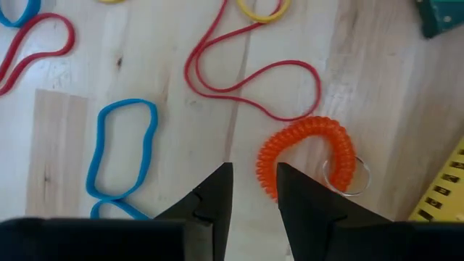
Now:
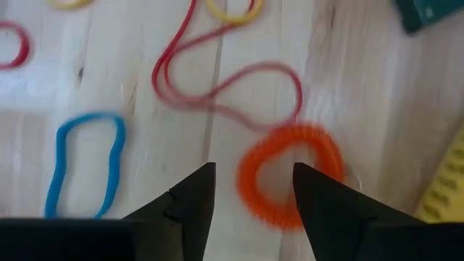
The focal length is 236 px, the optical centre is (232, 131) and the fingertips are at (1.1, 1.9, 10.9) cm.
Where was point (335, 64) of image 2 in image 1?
[354, 63]
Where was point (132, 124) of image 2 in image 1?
[164, 110]
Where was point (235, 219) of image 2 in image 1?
[253, 203]
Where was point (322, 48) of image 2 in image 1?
[342, 48]
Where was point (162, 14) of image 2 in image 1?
[196, 11]
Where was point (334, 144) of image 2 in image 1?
[348, 138]
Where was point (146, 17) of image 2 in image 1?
[180, 13]
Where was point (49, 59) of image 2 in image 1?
[92, 48]
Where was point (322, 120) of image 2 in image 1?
[338, 115]
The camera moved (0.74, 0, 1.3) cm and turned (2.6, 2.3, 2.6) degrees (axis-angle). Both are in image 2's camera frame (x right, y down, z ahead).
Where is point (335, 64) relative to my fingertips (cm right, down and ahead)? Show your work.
Match in image 1: (354, 63)
Lens distortion: small
With the camera's turn undone = (354, 63) rotated by (-2.6, -2.3, -2.6) degrees = (338, 71)
Parallax in y = 71 − 64 = 7 px, too small to triangulate
Depth ≈ 11.7 cm
Right of the camera = (x − centre x) × depth / focal length = (335 − 232) × 11.7 / 236 = 5.1 cm
Down from the camera = (y − centre y) × depth / focal length = (64 − 131) × 11.7 / 236 = -3.3 cm
From the fingertips = (right, down, depth) − fingertips = (5.1, -3.3, 11.7) − (1.1, 1.9, 10.9) = (4.0, -5.2, 0.8) cm
Between the fingers? no
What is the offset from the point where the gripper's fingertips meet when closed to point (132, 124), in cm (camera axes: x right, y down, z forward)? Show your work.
Match in image 1: (164, 110)
Lens distortion: small
With the camera's turn undone = (164, 110) rotated by (-2.6, -2.3, -2.6) degrees = (153, 124)
Parallax in x = 153 − 132 = 21 px
Pixels from centre = 153 − 232 = -79 px
Depth = (focal length × move right − pixels from centre × move ahead) / parallax = (236 × 0.74 − (-79) × 1.3) / 21 = (174.64 − (-102.7)) / 21 = 277.34 / 21 = 13.2 cm
Right of the camera = (x − centre x) × depth / focal length = (132 − 232) × 13.2 / 236 = -5.6 cm
Down from the camera = (y − centre y) × depth / focal length = (124 − 131) × 13.2 / 236 = -0.4 cm
From the fingertips = (right, down, depth) − fingertips = (-5.6, -0.4, 13.2) − (1.1, 1.9, 10.9) = (-6.7, -2.3, 2.3) cm
Between the fingers? no
